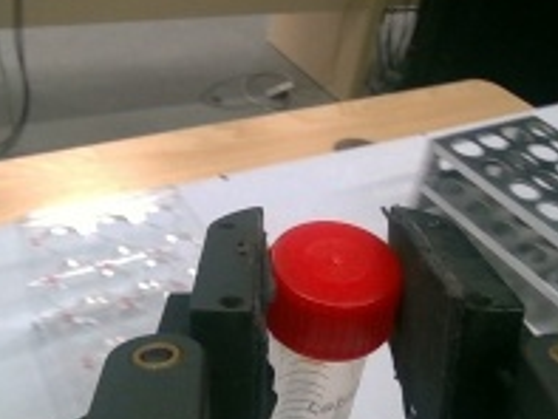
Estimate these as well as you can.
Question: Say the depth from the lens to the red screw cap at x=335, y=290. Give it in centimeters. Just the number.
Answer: 10

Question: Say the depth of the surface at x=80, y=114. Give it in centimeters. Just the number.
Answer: 181

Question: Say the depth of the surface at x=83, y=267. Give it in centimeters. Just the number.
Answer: 26

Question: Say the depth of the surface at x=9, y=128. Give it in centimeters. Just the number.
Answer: 169

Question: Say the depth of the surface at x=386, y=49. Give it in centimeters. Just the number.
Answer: 196

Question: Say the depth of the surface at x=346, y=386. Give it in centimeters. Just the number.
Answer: 12

